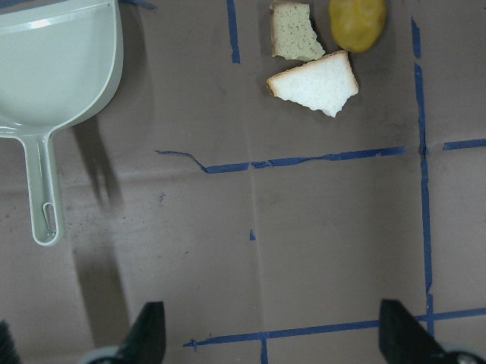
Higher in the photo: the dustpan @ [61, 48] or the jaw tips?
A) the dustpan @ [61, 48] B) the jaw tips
A
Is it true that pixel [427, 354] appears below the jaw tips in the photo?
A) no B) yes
B
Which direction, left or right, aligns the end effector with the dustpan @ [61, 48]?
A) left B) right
A
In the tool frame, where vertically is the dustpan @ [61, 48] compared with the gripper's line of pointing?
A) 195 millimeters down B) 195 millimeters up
B
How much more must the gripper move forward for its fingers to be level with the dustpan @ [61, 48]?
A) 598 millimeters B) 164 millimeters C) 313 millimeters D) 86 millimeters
C
